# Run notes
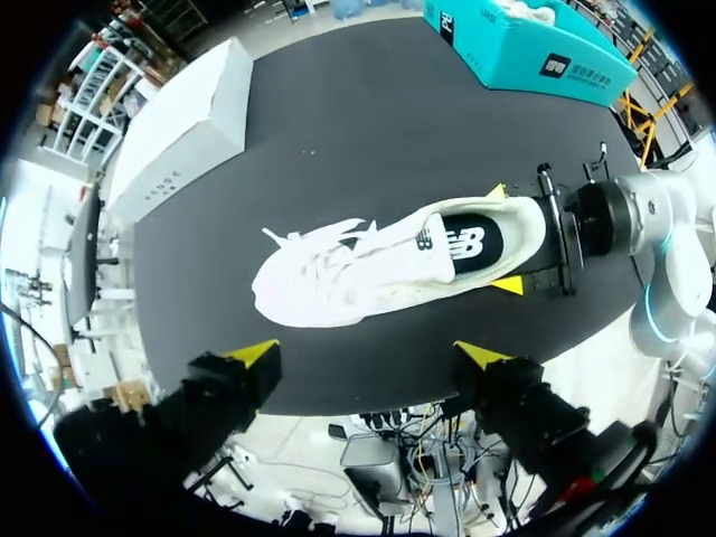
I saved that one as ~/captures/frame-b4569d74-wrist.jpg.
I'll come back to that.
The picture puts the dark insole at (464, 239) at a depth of 0.220 metres.
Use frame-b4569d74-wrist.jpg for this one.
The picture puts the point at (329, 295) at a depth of 0.203 metres.
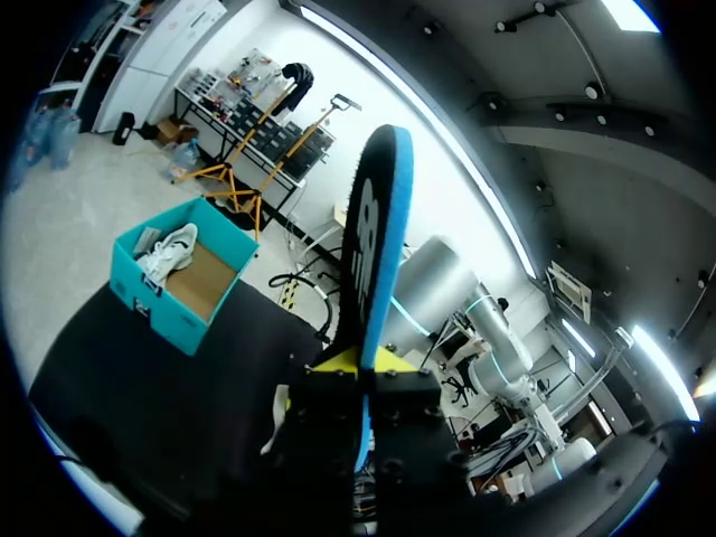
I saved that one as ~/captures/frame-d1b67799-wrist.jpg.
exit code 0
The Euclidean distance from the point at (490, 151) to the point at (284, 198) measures 3.133 metres.
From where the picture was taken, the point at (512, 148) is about 2.876 metres away.
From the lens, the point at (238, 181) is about 2.831 metres away.
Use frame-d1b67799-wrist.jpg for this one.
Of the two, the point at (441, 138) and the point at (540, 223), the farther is the point at (540, 223).
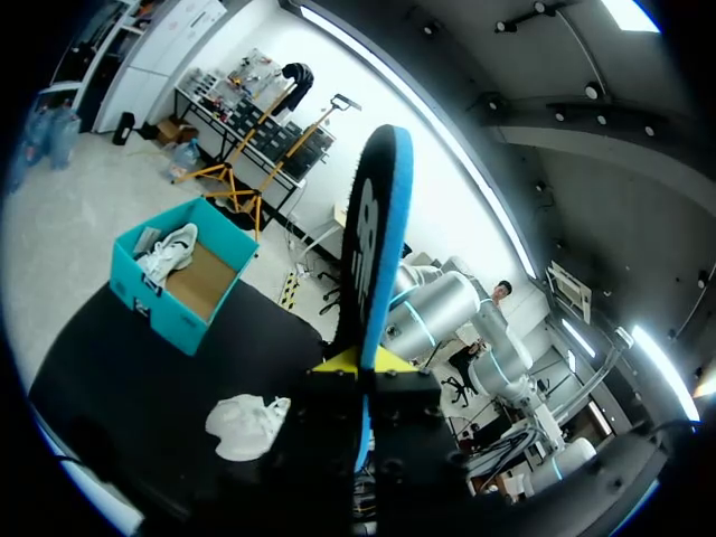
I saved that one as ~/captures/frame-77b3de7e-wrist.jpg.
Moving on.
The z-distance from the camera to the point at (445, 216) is 3.648 metres.
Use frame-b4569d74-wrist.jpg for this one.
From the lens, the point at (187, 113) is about 0.229 metres away.
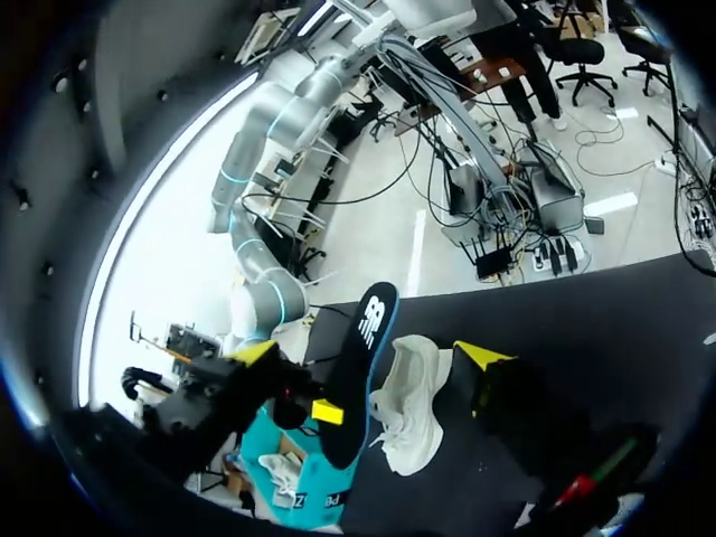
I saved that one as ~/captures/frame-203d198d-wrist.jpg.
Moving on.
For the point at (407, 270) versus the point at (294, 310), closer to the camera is the point at (294, 310).
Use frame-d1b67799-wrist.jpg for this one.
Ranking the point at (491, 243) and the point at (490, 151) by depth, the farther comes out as the point at (491, 243).
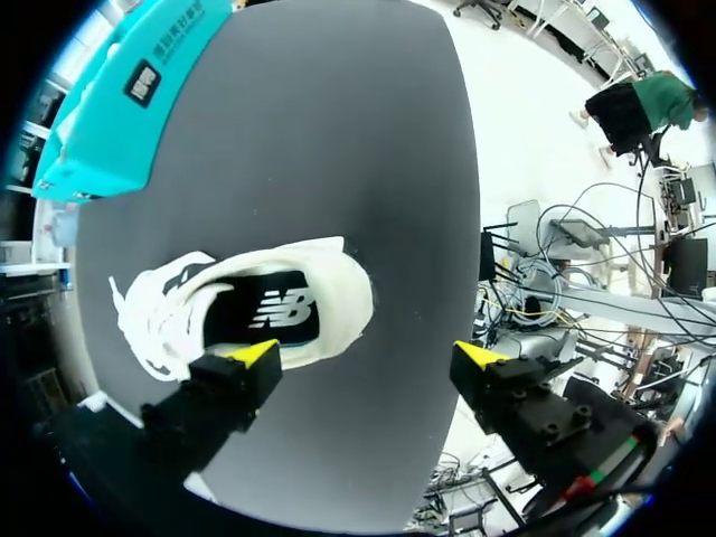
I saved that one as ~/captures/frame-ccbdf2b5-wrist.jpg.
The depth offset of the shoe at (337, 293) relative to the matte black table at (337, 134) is -0.097 metres.
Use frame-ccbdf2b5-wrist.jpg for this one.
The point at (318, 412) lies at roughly 0.223 metres from the camera.
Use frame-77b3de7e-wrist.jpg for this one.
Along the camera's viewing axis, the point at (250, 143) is 2.376 metres out.
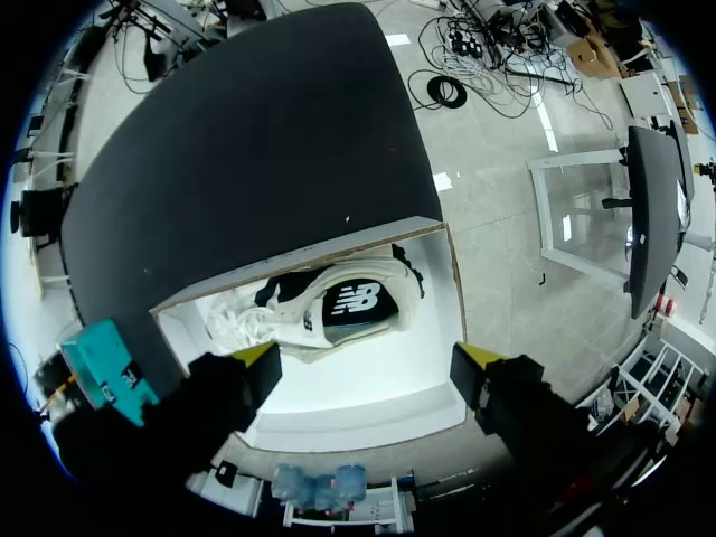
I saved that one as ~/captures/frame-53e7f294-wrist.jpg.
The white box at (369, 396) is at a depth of 0.361 metres.
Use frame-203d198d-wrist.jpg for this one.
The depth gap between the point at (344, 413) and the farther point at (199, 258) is 2.434 metres.
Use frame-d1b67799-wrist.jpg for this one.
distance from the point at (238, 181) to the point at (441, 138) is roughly 3.024 metres
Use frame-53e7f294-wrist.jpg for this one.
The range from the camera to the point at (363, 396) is 0.361 metres.
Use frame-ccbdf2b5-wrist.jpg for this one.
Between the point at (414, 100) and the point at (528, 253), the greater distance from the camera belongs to the point at (528, 253).
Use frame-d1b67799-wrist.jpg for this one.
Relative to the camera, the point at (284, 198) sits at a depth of 3.048 metres.
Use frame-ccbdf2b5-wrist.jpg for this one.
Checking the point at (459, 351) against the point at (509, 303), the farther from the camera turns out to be the point at (509, 303).
